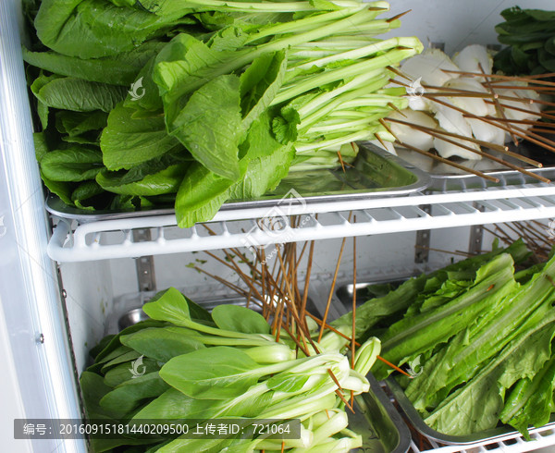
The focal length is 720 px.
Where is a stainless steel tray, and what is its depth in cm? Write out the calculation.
Position in the image: (304, 184)
Edge pixels: (49, 212), (424, 173)
Apparent size = sqrt((424 - 49)^2 + (212 - 173)^2) = 377 px
Real size: about 39.0 cm
Distance = focal length * real size / apparent size = 720 * 39.0 / 377 = 74.5 cm
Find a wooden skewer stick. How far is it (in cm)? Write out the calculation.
Position in the image: (354, 312)
Edge pixels: (352, 404), (354, 217)
Apparent size = sqrt((354 - 352)^2 + (404 - 217)^2) = 187 px
Real size: about 20.7 cm
Distance = focal length * real size / apparent size = 720 * 20.7 / 187 = 79.7 cm
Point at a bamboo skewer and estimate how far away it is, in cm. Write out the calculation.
Position in the image: (483, 153)
Edge pixels: (413, 126), (548, 181)
Apparent size = sqrt((548 - 413)^2 + (181 - 126)^2) = 146 px
Real size: about 15.7 cm
Distance = focal length * real size / apparent size = 720 * 15.7 / 146 = 77.4 cm
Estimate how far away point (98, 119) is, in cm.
65.6
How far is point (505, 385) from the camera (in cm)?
80.7
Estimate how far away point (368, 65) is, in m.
0.732
